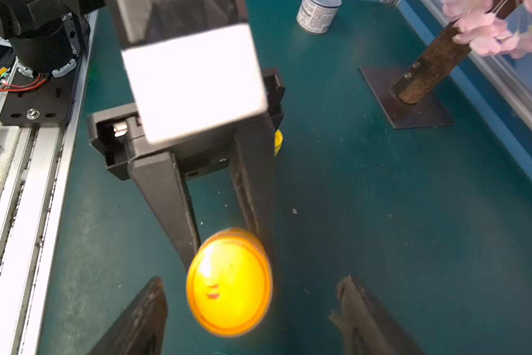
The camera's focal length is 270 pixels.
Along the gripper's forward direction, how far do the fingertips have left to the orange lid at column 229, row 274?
0.7cm
